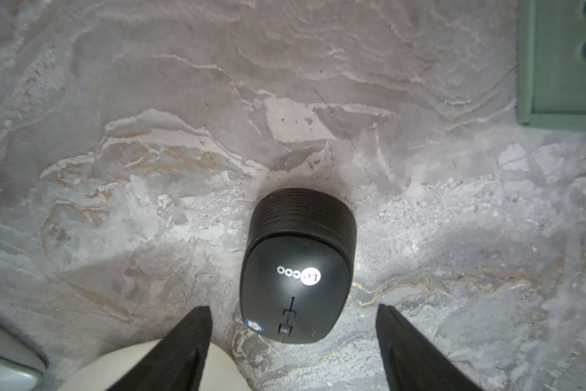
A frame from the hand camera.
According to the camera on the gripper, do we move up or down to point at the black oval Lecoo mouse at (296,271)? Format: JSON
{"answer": "up"}
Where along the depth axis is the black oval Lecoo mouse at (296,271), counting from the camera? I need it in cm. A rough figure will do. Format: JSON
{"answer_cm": 10}
